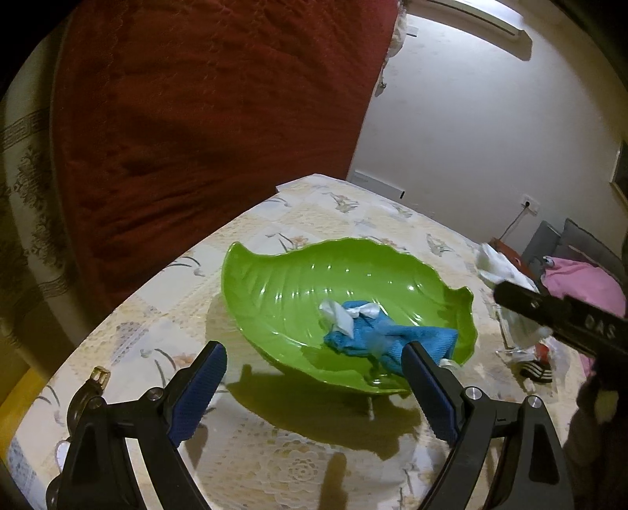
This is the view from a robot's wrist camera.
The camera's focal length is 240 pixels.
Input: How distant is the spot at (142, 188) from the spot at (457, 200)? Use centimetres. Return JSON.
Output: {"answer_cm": 182}
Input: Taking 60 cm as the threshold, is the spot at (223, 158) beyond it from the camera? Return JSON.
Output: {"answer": false}
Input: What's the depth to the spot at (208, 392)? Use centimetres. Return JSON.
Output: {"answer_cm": 8}
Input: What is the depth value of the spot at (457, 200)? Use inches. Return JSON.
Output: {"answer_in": 59}
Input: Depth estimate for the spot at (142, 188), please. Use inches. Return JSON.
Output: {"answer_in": 13}
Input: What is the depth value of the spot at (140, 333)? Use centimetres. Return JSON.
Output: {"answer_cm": 16}
